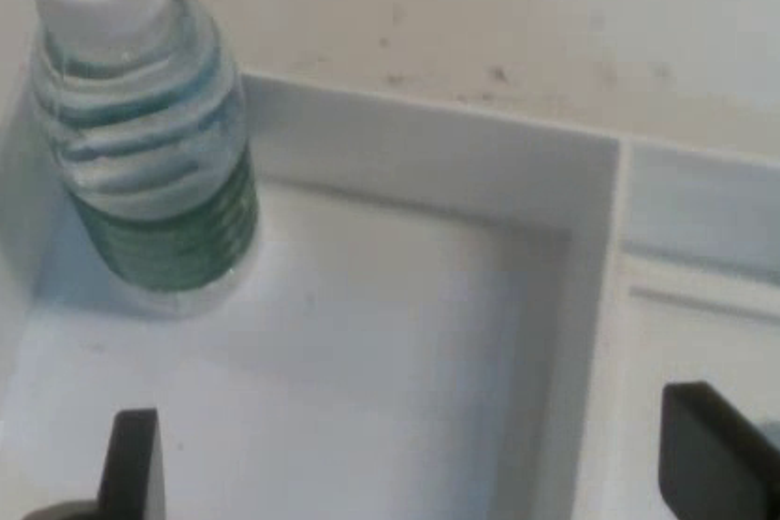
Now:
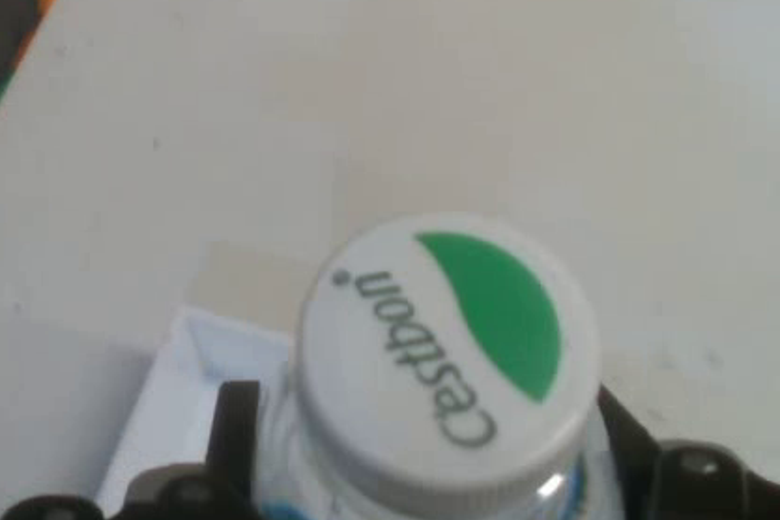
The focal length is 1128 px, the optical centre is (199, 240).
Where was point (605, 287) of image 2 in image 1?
[542, 2]
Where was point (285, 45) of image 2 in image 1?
out of view
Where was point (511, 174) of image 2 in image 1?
out of view
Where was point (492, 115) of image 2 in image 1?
out of view
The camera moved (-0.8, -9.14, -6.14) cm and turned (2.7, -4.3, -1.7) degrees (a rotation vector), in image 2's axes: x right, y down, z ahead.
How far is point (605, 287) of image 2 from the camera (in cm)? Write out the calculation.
Match in image 1: (542, 2)
Lens distortion: small
With the camera's turn undone = (542, 2) rotated by (-2.7, 4.3, 1.7) degrees = (640, 63)
Disparity in y = 63 - 287 = -224 px
Pixels from centre = 63 - 240 = -177 px
Depth = (focal length * move down - pixels from centre * move ahead) / disparity = (1128 * (-9.14) - (-177) * (-6.14)) / (-224) = (-10309.92 - 1086.78) / (-224) = -11396.7 / (-224) = 50.9 cm
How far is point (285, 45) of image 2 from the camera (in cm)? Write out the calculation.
Match in image 1: out of view, so can't triangulate
Depth by eye ~ 59.4 cm
